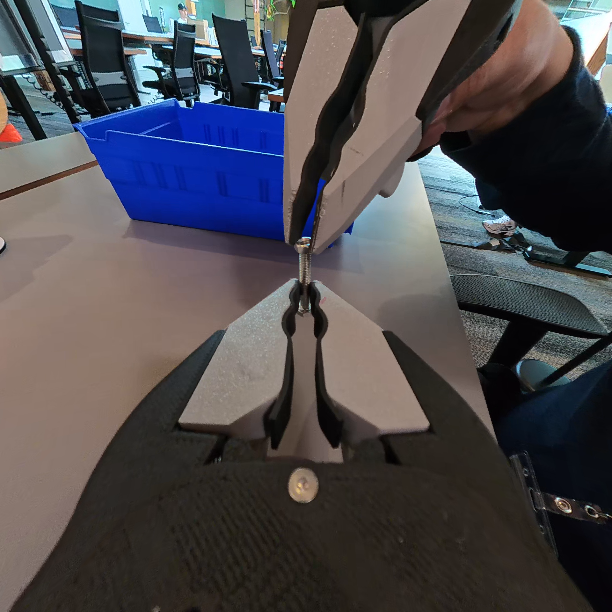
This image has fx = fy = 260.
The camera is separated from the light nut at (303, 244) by 126 mm.
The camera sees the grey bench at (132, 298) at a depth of 239 mm.
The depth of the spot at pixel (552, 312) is 386 mm.
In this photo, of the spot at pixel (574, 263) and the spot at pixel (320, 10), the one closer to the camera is the spot at pixel (320, 10).
